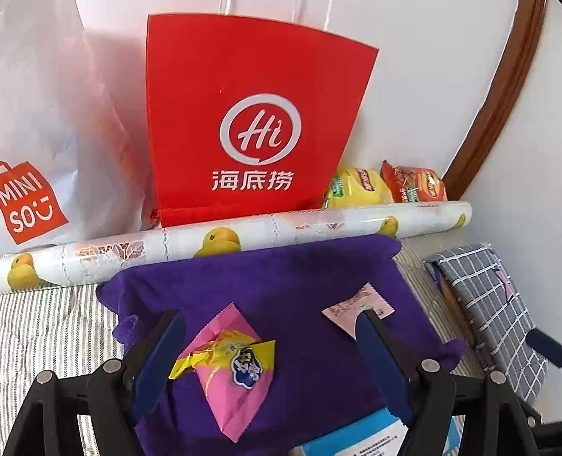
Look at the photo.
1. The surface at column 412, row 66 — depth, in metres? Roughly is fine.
0.35
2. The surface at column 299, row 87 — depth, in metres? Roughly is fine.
0.23
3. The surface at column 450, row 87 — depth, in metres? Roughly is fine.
0.40
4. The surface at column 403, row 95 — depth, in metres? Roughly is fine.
0.40
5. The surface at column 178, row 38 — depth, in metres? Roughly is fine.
0.16
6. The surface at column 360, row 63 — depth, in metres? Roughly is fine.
0.23
